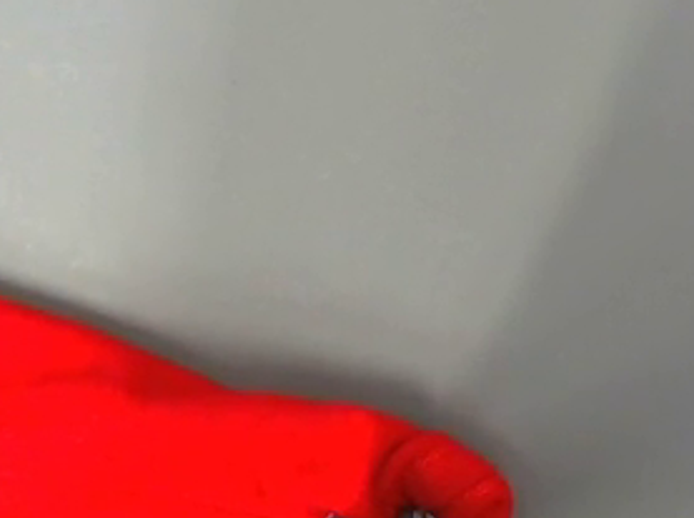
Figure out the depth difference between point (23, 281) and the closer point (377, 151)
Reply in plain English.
Point (23, 281) is farther by 0.8 inches.
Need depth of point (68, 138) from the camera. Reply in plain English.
Somewhere near 5.8 inches.
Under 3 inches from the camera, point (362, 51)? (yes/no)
no
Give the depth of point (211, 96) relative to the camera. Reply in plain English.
About 5.5 inches from the camera.
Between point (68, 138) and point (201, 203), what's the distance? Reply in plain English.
Best guess: 0.9 inches.
